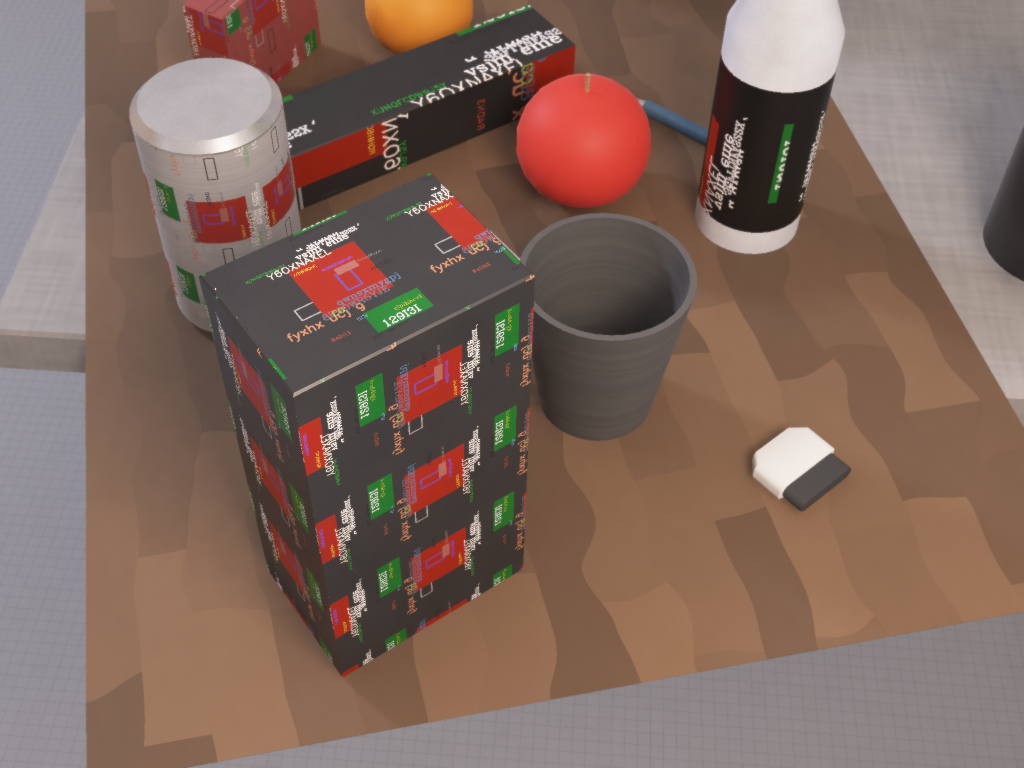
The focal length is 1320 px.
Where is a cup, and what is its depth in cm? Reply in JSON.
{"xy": [605, 297], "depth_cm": 61.6}
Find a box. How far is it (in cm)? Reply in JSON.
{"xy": [381, 412], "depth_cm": 42.5}
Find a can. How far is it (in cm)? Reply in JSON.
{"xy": [214, 168], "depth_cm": 56.2}
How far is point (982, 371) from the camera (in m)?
0.64
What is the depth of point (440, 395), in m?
0.44
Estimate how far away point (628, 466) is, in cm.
60.0
